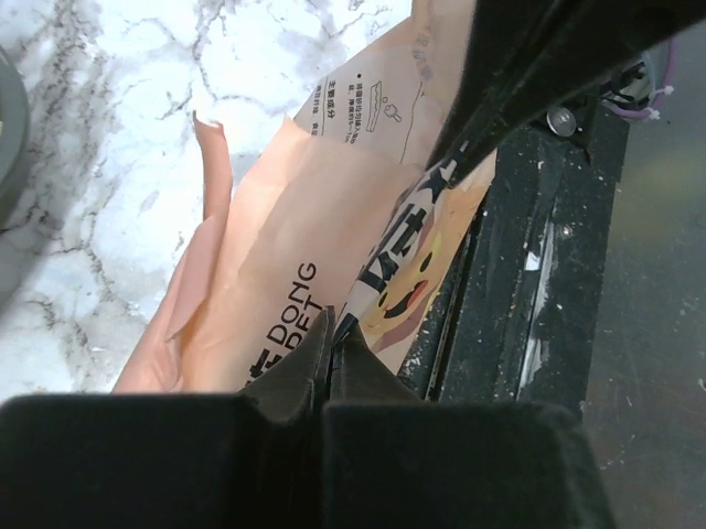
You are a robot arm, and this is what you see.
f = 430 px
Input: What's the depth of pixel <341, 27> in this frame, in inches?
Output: Its depth is about 12.7 inches.
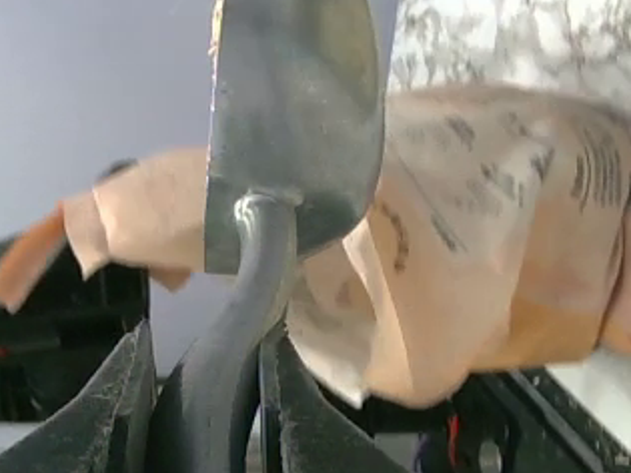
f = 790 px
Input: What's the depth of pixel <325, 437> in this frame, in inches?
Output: Its depth is about 3.7 inches.
